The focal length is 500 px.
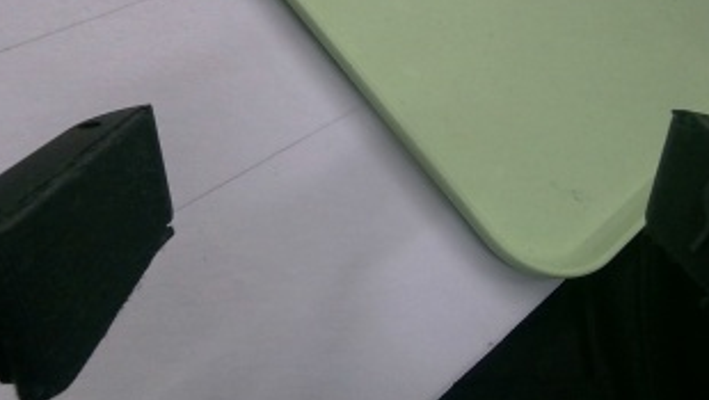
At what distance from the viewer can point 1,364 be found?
0.205ft

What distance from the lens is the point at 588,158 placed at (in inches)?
8.50

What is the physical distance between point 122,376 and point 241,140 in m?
0.09

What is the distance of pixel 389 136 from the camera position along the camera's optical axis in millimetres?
207

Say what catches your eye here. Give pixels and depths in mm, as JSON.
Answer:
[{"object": "tray", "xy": [529, 24], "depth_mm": 241}]

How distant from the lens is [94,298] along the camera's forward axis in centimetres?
7.2

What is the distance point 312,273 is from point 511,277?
77mm

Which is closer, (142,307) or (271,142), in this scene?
(142,307)

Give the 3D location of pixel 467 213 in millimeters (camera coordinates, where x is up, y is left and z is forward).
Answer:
(-5, -44, 192)

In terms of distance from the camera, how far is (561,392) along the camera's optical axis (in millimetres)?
180

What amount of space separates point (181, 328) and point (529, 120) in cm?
16.4

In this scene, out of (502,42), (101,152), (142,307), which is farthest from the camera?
(502,42)

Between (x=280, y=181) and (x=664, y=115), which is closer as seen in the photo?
(x=280, y=181)

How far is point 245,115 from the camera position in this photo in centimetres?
19.8

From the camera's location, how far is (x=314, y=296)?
176 millimetres

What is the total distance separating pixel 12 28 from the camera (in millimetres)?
194

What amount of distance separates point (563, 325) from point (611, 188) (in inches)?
2.62

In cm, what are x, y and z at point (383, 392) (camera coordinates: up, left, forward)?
(-6.4, -1.0, 16.8)
